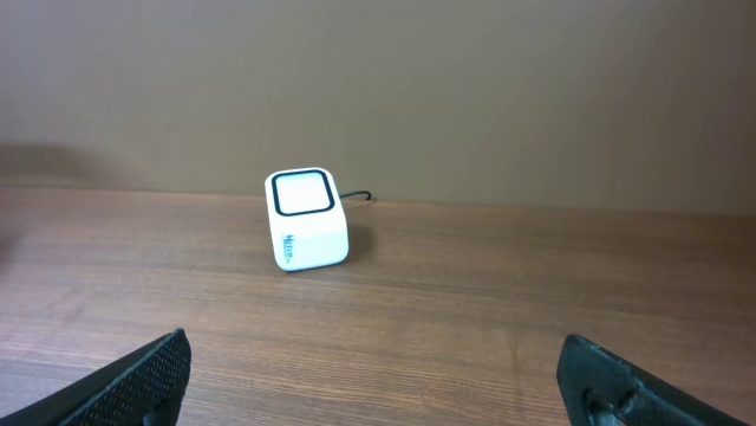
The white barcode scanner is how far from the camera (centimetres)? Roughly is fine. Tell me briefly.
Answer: It's 46 centimetres away.
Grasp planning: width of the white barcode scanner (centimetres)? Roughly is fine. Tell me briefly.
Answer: 9 centimetres
